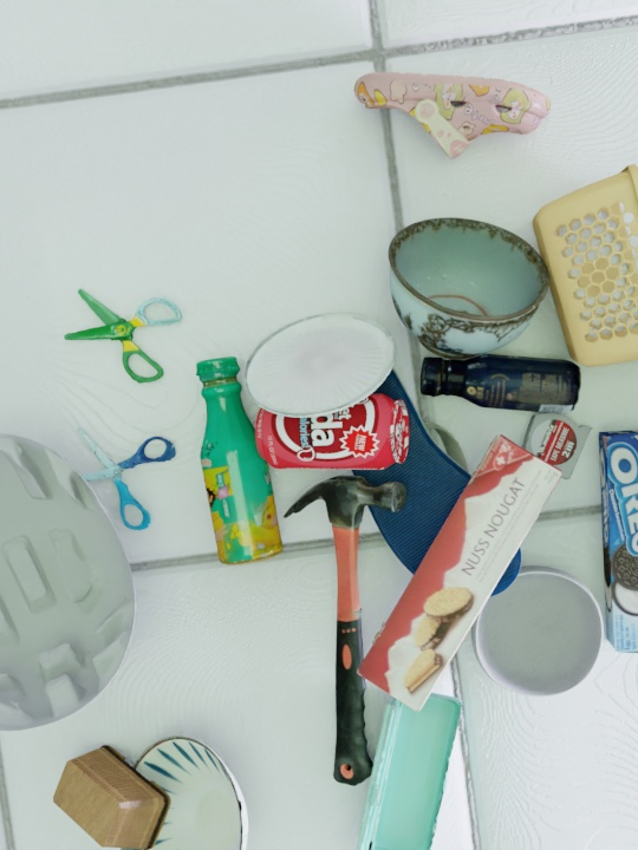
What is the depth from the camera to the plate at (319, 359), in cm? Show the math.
Opposite edges: (244, 384), (393, 346)
True size across the line of sight ≈ 15.3 cm
Apparent size = √((393 - 244)² + (384 - 346)²) = 154 px
Focal length ≈ 1080 px
Distance = focal length × true size / apparent size = 1080 × 15.3 / 154 = 107.3 cm
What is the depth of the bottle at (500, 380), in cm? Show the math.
Opposite edges: (420, 376), (579, 388)
True size across the line of sight ≈ 16.4 cm
Apparent size = √((579 - 420)² + (388 - 376)²) = 159 px
Distance = focal length × true size / apparent size = 1080 × 16.4 / 159 = 111.4 cm
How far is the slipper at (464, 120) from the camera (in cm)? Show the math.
Opposite edges: (355, 95), (550, 108)
True size across the line of sight ≈ 19.5 cm
Apparent size = √((550 - 355)² + (108 - 95)²) = 195 px
Distance = focal length × true size / apparent size = 1080 × 19.5 / 195 = 108.0 cm
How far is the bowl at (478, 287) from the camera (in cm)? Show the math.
Opposite edges: (390, 287), (547, 287)
True size across the line of sight ≈ 15.7 cm
Apparent size = 547 - 390 = 157 px
Distance = focal length × true size / apparent size = 1080 × 15.7 / 157 = 108.0 cm
